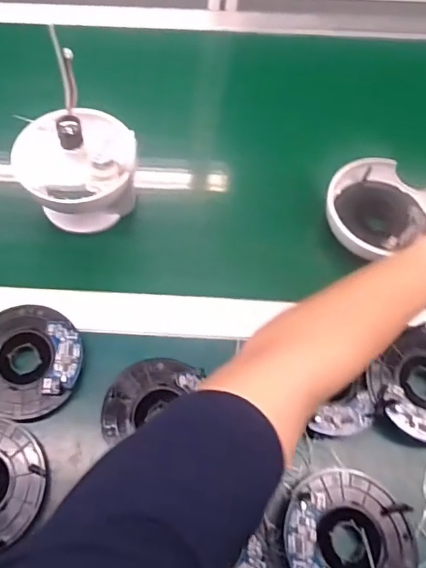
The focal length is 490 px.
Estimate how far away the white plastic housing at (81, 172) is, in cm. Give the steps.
Endpoints: (10, 165), (137, 165)
Physical span ~ 13.0 cm
Span in the image = 137 - 10 = 127 px
Distance from the camera = focal length * physical span / span in the image = 490 * 13.0 / 127 = 50.2 cm
